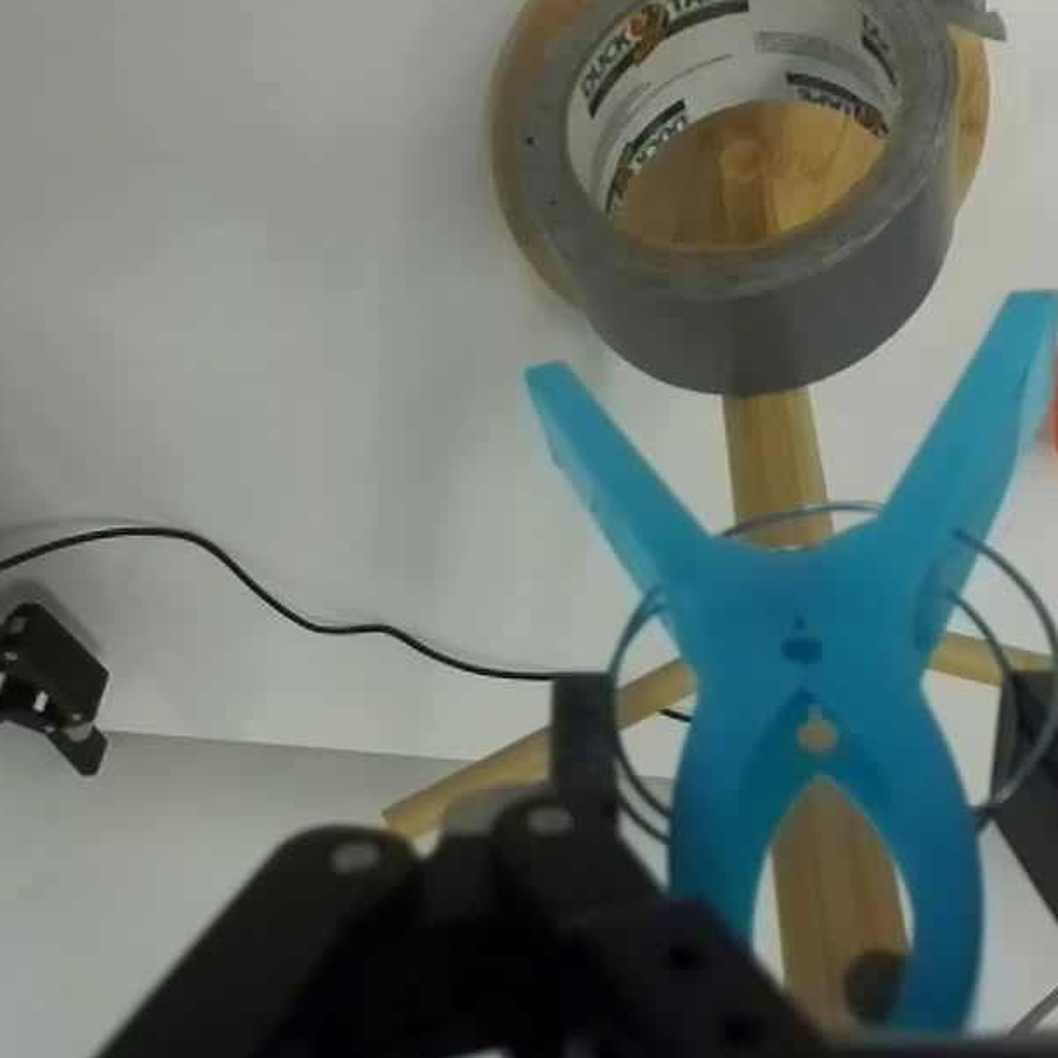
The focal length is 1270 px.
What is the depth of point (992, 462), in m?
0.184
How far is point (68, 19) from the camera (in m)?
0.407
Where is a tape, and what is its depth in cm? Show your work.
Position in the image: (701, 37)
Edges: (519, 103), (951, 213)
Size in pixels = √((951 - 519)² + (213 - 103)²) = 446 px
Actual size ≈ 10.7 cm
Depth = focal length · actual size / size in pixels = 1270 · 10.7 / 446 = 30.5 cm
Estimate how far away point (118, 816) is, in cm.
69.2
